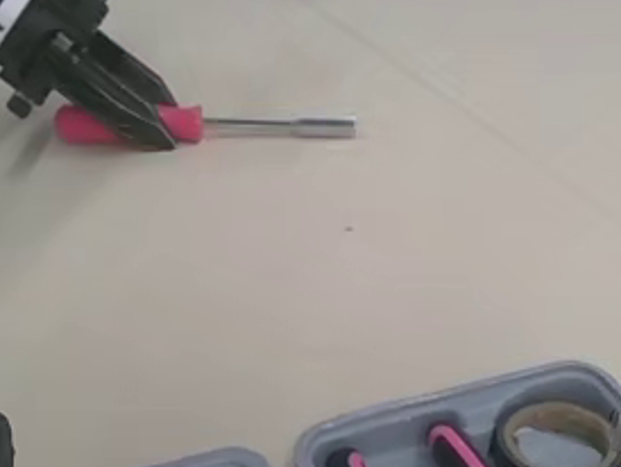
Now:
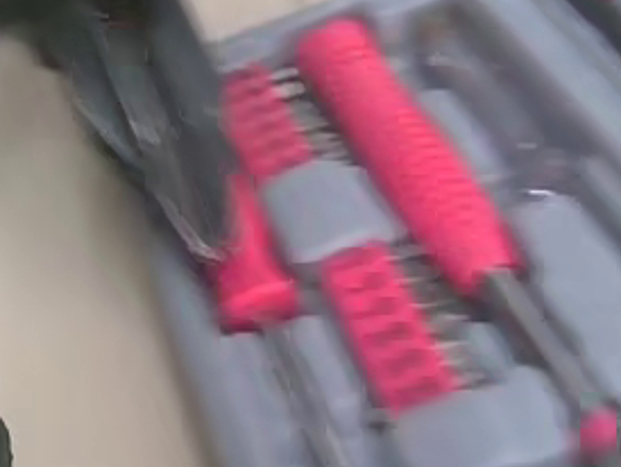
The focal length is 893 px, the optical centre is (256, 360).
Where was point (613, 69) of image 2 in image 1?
out of view
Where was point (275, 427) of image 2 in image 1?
out of view
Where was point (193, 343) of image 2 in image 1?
out of view
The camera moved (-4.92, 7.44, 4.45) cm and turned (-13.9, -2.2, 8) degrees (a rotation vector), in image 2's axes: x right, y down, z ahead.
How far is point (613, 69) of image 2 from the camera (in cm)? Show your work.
Same point in image 1: out of view, so can't triangulate
Depth by eye ≈ 23.2 cm
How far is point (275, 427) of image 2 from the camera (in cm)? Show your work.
Same point in image 1: out of view, so can't triangulate
Depth by eye ≈ 19.8 cm
